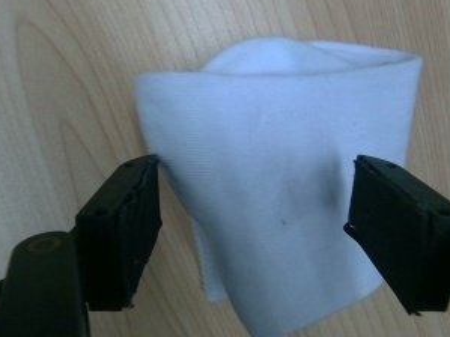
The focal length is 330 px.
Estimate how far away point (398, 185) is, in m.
0.076
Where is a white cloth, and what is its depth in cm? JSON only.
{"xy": [261, 124], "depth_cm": 8.8}
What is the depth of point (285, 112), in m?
0.091
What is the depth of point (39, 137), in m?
0.124
